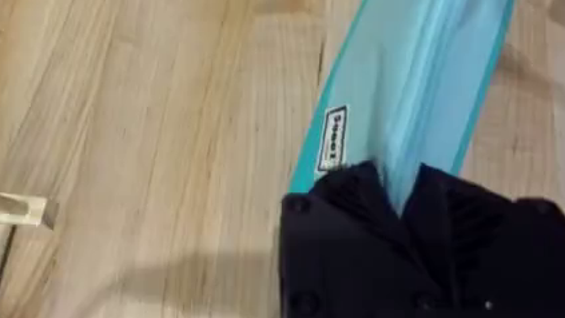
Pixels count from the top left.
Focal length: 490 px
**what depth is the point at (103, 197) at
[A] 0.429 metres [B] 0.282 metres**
B

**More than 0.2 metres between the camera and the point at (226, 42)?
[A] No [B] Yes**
B

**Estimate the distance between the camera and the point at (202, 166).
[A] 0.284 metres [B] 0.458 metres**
A

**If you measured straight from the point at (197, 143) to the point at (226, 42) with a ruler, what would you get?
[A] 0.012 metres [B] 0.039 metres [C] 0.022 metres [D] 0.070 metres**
D

